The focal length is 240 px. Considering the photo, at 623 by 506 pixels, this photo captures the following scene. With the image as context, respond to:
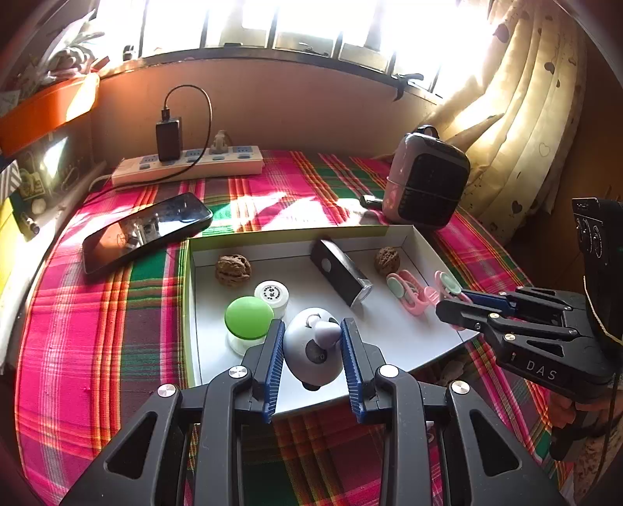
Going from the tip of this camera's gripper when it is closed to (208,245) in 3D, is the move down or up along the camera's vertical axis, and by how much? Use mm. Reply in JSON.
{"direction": "up", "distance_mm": 51}

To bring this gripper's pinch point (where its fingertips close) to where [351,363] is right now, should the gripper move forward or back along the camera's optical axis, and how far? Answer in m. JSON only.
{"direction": "back", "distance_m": 0.044}

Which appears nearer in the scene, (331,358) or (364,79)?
(331,358)

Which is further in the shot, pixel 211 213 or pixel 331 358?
pixel 211 213

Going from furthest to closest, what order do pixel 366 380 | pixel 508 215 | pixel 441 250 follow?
pixel 508 215 → pixel 441 250 → pixel 366 380

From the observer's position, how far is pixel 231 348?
0.16 metres

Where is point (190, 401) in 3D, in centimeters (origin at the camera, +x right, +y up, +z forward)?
(-4.1, -4.6, 6.4)

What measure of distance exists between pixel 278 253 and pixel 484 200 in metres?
0.73

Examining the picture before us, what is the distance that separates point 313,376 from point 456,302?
0.12 meters

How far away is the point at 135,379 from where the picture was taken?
0.409 feet

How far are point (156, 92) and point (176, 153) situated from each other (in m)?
0.20

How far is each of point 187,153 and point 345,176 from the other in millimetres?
284

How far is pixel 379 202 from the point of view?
0.35m

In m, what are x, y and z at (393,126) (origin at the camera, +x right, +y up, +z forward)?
(0.200, 0.338, 0.493)

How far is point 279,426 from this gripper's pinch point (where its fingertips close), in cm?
7.4

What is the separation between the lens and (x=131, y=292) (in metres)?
0.17

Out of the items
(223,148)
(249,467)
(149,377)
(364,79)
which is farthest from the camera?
(364,79)

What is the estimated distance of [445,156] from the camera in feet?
0.82

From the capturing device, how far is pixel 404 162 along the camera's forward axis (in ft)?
0.87

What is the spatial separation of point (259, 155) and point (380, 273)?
0.27 metres

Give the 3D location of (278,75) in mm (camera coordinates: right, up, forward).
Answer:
(-65, 379, 367)

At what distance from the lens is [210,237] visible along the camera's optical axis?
0.19m

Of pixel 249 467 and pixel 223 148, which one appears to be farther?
pixel 223 148

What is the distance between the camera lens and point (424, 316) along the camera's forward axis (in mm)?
217

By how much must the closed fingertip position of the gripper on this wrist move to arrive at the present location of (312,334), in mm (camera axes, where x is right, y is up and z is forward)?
(1, 2, -22)

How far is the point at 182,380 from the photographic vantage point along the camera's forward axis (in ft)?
0.45

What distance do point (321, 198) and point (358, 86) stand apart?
0.32 m
